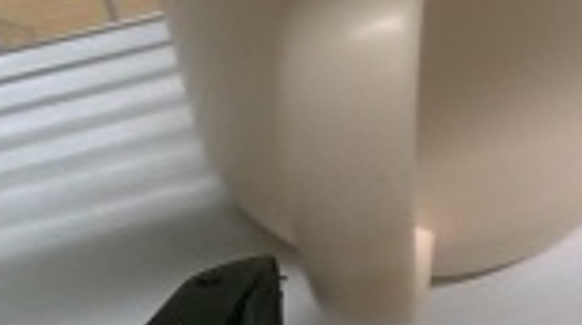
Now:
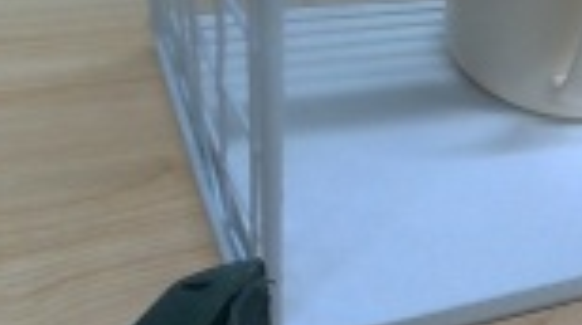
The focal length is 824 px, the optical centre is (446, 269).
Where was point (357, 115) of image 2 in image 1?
[10, 310]
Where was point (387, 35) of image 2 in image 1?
[120, 102]
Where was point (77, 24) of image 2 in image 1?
out of view
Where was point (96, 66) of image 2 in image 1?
out of view
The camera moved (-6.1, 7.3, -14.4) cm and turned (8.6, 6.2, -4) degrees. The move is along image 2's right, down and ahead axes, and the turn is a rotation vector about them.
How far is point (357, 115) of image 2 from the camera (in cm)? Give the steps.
Same point in image 1: (10, 310)
Lens distortion: small
With the camera's turn undone = (10, 310) rotated by (-8.6, -6.2, 4) degrees = (-127, 406)
Shift in x = -127 - 357 = -484 px
Pixels from centre = -127 - 446 = -573 px
Depth = (focal length * move right - pixels from centre * move ahead) / shift = (824 * (-6.1) - (-573) * (-14.4)) / (-484) = (-5026.4 - 8251.2) / (-484) = -13277.6 / (-484) = 27.4 cm
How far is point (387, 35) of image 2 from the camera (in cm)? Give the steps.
Same point in image 1: (120, 102)
Lens distortion: small
With the camera's turn undone = (120, 102) rotated by (-8.6, -6.2, 4) degrees = (29, 197)
Shift in x = 29 - 387 = -358 px
Pixels from centre = 29 - 446 = -417 px
Depth = (focal length * move right - pixels from centre * move ahead) / shift = (824 * (-6.1) - (-417) * (-14.4)) / (-358) = (-5026.4 - 6004.8) / (-358) = -11031.2 / (-358) = 30.8 cm
